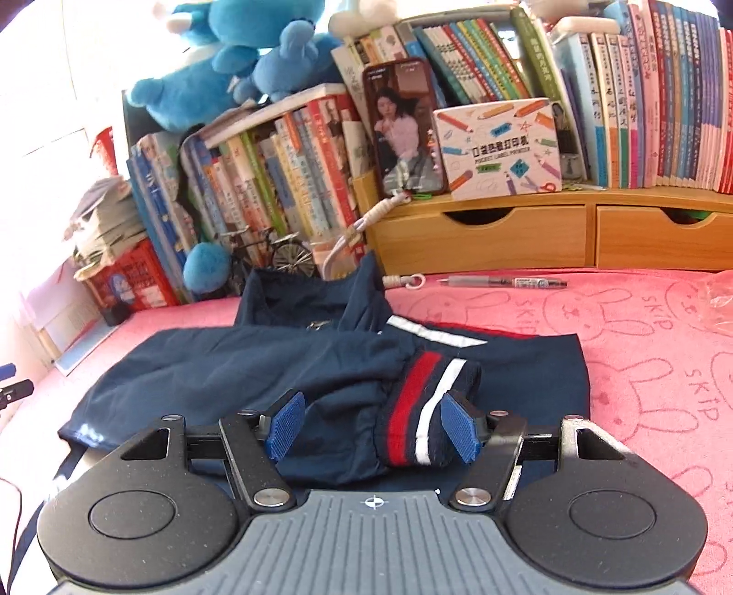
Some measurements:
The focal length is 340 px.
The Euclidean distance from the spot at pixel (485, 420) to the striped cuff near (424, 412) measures 109 millimetres.
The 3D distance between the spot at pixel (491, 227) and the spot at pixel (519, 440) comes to 287 millimetres.
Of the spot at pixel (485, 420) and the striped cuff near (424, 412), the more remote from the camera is the striped cuff near (424, 412).
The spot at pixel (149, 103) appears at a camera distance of 335 millimetres.
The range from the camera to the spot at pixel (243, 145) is 388 millimetres.
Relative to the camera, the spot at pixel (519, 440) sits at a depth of 75 millimetres.
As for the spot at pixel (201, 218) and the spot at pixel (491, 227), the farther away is the spot at pixel (201, 218).
